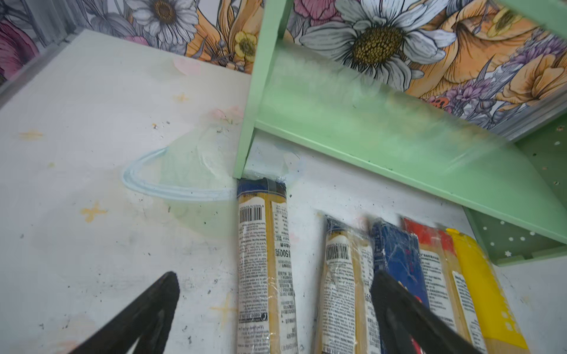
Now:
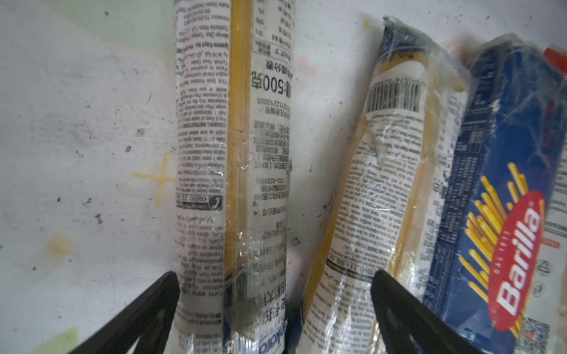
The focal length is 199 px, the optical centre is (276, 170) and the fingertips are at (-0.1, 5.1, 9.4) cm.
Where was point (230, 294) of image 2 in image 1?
out of view
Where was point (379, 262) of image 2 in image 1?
[349, 348]
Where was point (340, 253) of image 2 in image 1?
[327, 344]
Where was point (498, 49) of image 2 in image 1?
[377, 224]
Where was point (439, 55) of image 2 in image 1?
[351, 231]
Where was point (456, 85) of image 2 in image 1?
[363, 243]
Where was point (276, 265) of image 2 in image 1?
out of view
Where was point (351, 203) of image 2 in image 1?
[327, 312]
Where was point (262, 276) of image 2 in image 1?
out of view
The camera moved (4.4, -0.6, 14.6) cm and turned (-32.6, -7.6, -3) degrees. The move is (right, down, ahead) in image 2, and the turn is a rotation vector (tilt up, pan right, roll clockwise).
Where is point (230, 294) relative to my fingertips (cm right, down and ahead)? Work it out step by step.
Match in image 1: out of view, so can't triangulate
Estimated depth ≈ 10.0 cm
Right of the camera ≈ -2.3 cm
Down from the camera ≈ 5.8 cm
From the fingertips = (right, down, depth) − fingertips = (-2.3, 5.8, 10.0) − (-0.1, 5.1, 9.4) = (-2.2, 0.7, 0.6) cm
Between the fingers? maybe
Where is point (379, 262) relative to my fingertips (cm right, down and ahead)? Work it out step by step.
Match in image 1: (349, 348)
Lens distortion: small, but non-square pixels can throw off triangulation
Estimated depth ≈ 11.3 cm
Right of the camera ≈ 5.9 cm
Down from the camera ≈ 4.9 cm
From the fingertips = (right, down, depth) − fingertips = (5.9, 4.9, 11.3) − (-0.1, 5.1, 9.4) = (6.0, -0.2, 1.9) cm
Between the fingers? no
